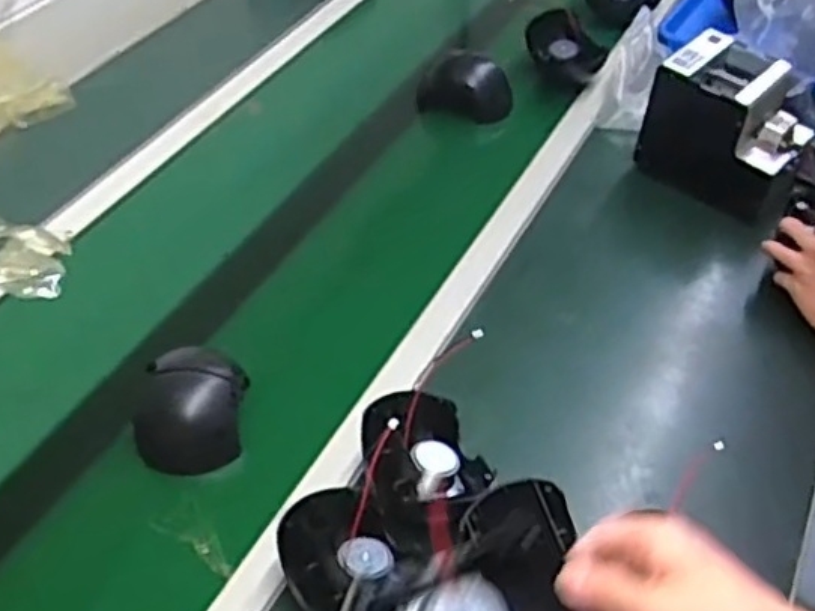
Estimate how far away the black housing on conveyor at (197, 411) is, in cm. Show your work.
Edges: (190, 346), (190, 477)
True size ≈ 12.1 cm
Size in pixels = 477 − 346 = 131 px
Focal length ≈ 890 px
Depth = focal length × true size ÷ size in pixels = 890 × 12.1 ÷ 131 = 82.2 cm
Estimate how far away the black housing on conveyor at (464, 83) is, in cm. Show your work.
Edges: (415, 96), (513, 95)
True size ≈ 13.6 cm
Size in pixels = √((513 − 415)² + (96 − 95)²) = 98 px
Depth = focal length × true size ÷ size in pixels = 890 × 13.6 ÷ 98 = 123.5 cm
